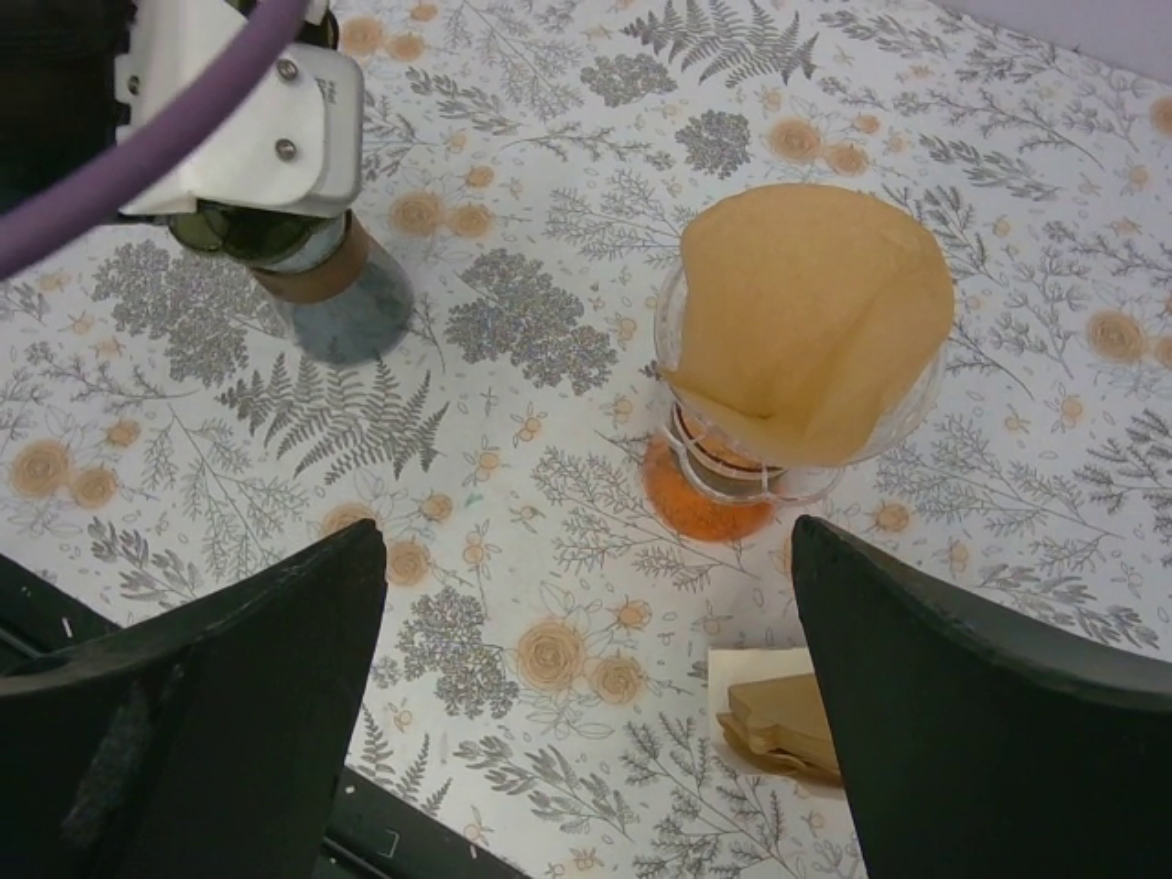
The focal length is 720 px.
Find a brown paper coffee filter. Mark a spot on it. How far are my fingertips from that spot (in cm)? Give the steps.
Where the fingertips would meet: at (584, 540), depth: about 14.9 cm
Brown paper coffee filter: at (815, 312), depth: about 29.3 cm
Forward = object depth - fingertip depth = 29.3 - 14.9 = 14.4 cm
Right of the fingertips: about 9.3 cm
Down from the fingertips: about -7.5 cm
Total distance = sqrt(forward^2 + right^2 + down^2) = sqrt(14.4^2 + 9.3^2 + (-7.5)^2) = 18.7 cm
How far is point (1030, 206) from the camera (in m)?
0.516
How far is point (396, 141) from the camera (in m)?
0.544
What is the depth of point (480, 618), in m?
0.433
